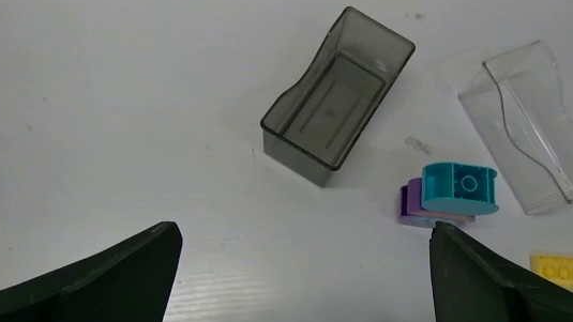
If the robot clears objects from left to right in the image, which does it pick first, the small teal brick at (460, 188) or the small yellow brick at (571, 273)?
the small teal brick

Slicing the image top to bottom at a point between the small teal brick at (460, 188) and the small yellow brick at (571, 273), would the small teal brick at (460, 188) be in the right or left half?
left

